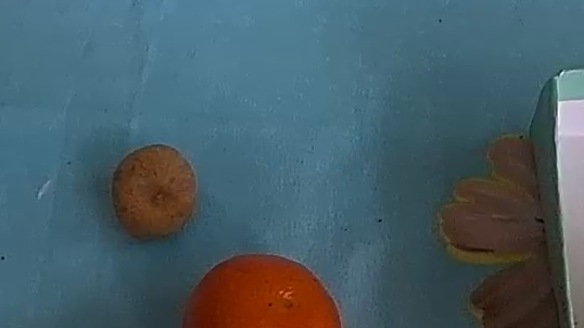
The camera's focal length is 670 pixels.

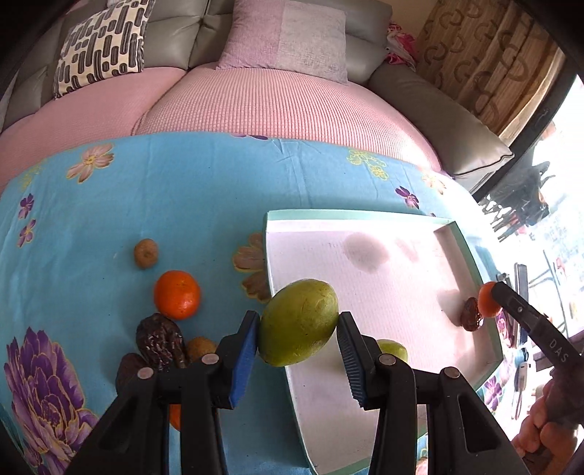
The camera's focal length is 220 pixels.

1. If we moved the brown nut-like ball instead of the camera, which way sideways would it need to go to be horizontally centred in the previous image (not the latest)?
right
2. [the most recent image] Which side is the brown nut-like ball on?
left
